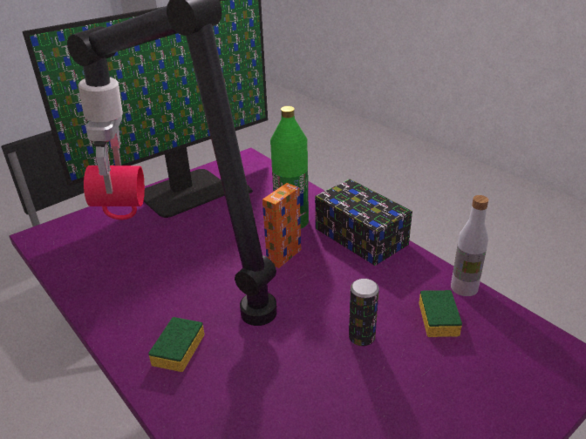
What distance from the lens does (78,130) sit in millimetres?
1323

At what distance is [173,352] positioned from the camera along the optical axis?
1.052 metres

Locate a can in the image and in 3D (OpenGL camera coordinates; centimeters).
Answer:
[363,312], at (13.1, -17.3, -103.6)

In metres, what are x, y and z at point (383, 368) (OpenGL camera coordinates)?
(0.169, -0.281, -1.043)

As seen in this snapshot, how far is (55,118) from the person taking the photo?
1.279 m

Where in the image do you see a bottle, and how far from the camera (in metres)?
[471,250], 1.131 metres

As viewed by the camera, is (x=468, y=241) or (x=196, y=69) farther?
(x=468, y=241)

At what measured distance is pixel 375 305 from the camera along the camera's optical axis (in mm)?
1038

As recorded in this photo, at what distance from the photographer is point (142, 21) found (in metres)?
0.923

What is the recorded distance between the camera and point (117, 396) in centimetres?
217.1

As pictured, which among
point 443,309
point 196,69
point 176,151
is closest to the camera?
point 196,69

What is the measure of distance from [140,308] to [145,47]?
0.607 meters

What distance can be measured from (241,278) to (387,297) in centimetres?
32.8

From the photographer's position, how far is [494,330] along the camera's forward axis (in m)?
1.112

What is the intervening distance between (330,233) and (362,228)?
12.8cm

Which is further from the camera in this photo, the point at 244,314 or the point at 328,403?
the point at 244,314

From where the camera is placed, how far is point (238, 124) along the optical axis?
5.245 feet

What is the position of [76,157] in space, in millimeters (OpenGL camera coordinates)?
(-508, 146, -1347)

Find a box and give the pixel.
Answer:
(282, 224)

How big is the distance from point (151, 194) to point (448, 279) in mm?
834
